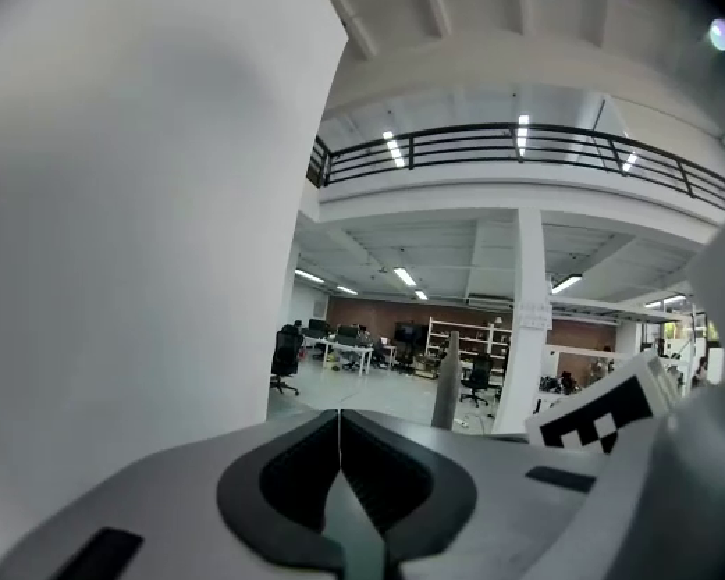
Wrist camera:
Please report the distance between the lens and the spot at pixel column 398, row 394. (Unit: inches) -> 167.0 inches.
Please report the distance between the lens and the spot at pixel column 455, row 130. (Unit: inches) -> 92.8 inches.
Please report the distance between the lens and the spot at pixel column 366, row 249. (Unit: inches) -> 161.9 inches.
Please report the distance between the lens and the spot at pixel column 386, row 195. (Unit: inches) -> 90.4 inches.
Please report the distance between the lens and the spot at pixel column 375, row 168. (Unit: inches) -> 110.8 inches.
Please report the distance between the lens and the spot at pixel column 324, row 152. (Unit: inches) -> 114.7 inches.
